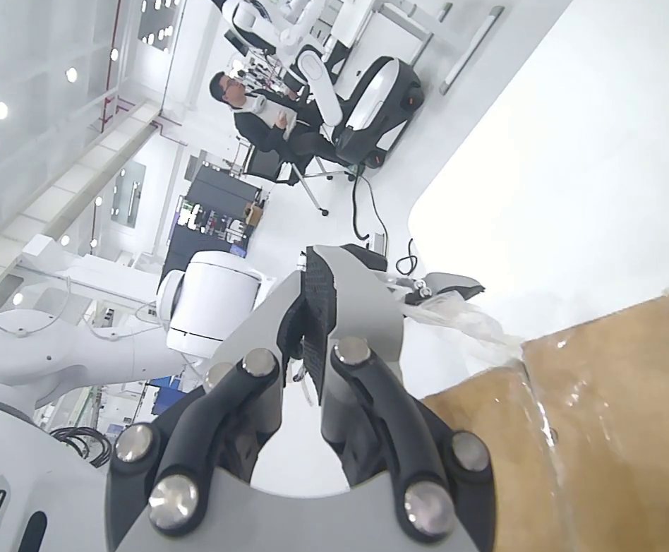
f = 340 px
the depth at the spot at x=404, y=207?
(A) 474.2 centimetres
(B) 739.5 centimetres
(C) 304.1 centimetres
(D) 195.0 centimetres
(D)

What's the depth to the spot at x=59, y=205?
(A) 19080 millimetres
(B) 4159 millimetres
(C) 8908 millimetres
(B)

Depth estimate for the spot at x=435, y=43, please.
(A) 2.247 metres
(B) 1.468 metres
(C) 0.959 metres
(A)

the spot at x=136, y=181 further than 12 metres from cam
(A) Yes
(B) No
(B)

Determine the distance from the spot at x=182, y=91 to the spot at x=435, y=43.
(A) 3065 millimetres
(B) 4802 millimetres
(B)

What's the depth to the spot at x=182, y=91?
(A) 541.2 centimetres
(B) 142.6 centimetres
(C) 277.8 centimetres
(A)

